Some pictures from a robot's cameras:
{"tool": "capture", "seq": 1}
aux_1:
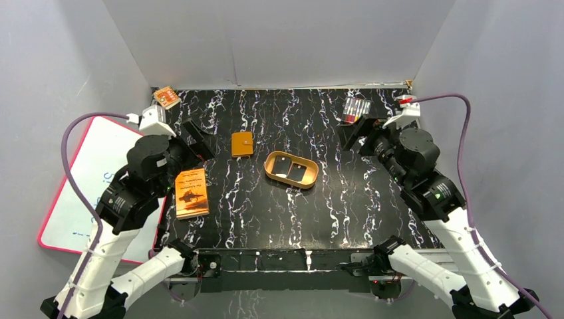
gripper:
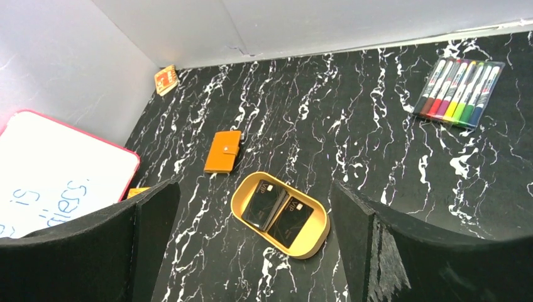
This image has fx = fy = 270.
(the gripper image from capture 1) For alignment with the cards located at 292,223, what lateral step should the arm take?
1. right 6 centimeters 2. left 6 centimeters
1
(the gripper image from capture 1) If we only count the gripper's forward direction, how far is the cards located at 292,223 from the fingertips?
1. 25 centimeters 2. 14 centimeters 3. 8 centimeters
2
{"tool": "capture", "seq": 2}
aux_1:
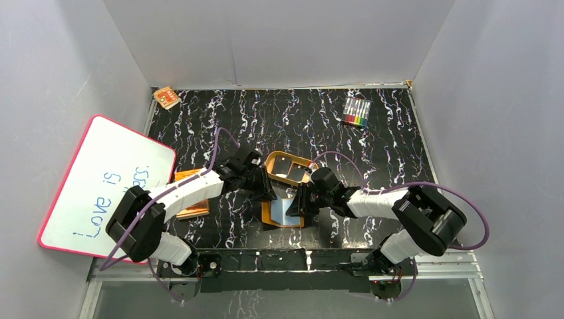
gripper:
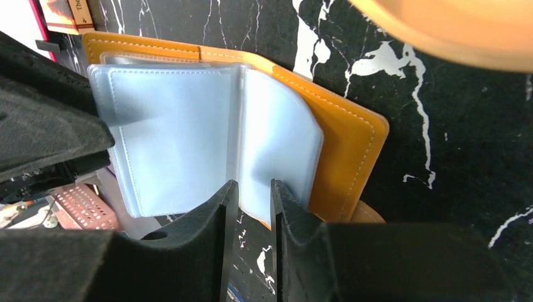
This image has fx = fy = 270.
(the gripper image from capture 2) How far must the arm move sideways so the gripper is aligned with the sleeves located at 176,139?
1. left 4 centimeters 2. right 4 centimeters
1
